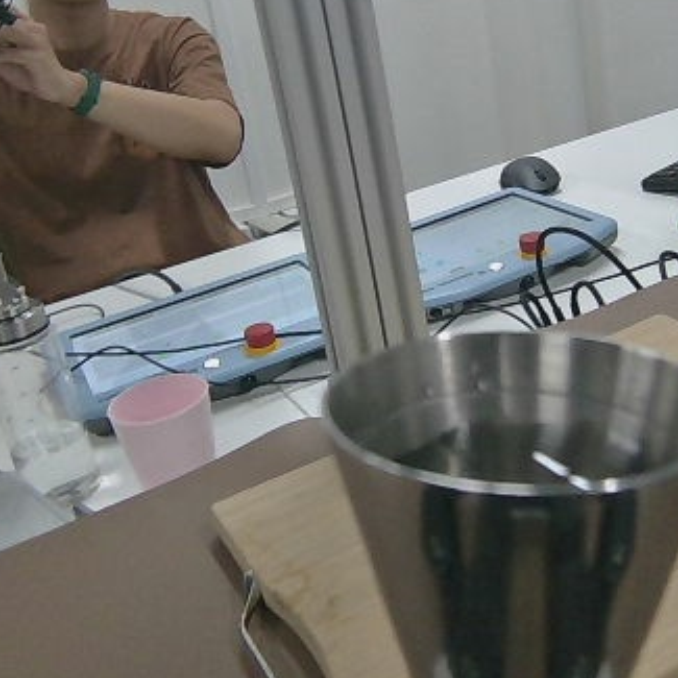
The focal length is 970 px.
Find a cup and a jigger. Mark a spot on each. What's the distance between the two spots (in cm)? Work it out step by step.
Cup: pixel (157, 416), depth ~ 74.6 cm
Jigger: pixel (497, 443), depth ~ 18.5 cm
Difference in the image plane ~ 24.9 cm
Depth difference = 74.6 - 18.5 = 56.1 cm
Straight-line distance = sqrt(difference in the image plane**2 + depth difference**2) = sqrt(24.9**2 + 56.1**2) = 61.4 cm
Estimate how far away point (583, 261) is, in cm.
106.2
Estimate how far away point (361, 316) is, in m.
0.599
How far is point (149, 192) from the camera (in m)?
1.520
